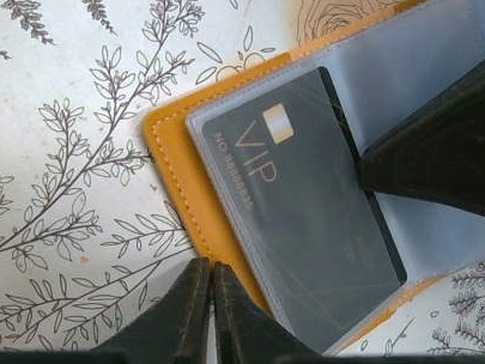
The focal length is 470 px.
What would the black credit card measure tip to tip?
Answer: I'd put the black credit card at 87 mm.
